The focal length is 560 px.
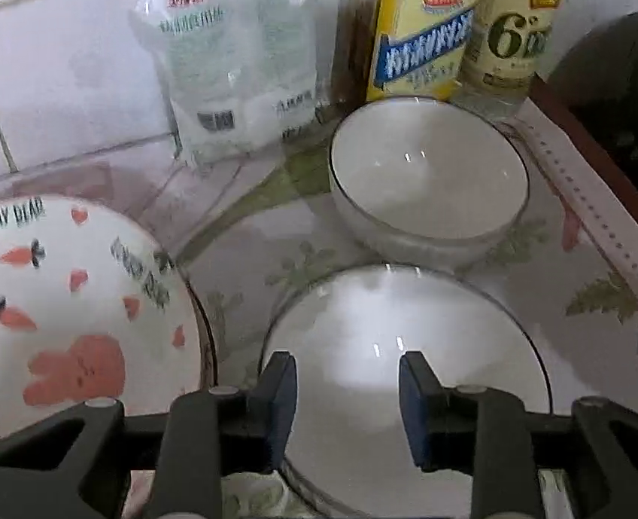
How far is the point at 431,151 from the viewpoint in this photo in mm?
360

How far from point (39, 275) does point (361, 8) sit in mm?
261

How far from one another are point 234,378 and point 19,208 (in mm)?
157

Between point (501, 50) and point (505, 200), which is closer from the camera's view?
point (505, 200)

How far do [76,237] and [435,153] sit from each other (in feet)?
0.755

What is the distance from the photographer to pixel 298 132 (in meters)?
0.384

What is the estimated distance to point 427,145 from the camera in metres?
0.359

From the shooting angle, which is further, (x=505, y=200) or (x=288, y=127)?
(x=288, y=127)

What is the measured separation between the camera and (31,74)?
12.64 inches

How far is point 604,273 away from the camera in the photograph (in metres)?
0.354

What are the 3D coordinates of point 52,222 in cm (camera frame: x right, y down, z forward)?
(-15.2, -2.0, 29.5)

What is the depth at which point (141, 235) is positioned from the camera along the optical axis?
284 millimetres

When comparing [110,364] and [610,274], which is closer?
[110,364]

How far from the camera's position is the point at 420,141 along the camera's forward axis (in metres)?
0.358

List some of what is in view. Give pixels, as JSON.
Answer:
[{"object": "stacked bowls", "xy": [404, 327]}]

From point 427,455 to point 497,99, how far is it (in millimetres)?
369

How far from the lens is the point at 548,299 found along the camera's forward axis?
338 mm

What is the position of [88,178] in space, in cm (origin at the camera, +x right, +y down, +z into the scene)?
(-16.3, -5.5, 37.0)
